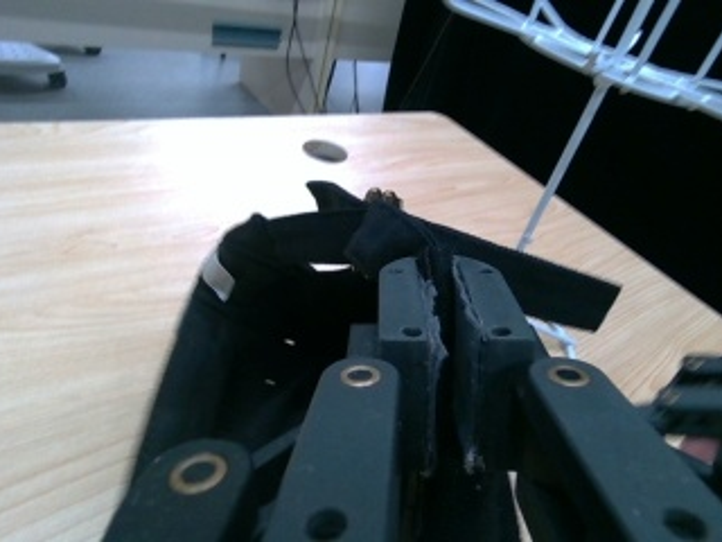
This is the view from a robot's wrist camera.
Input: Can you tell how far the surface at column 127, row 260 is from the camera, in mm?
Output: ~341 mm
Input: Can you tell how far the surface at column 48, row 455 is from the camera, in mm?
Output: ~233 mm
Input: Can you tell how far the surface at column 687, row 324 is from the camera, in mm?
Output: ~447 mm
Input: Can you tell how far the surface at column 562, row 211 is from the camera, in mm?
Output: ~571 mm
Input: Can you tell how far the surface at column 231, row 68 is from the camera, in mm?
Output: ~2145 mm
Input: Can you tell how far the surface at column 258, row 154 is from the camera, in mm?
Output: ~497 mm
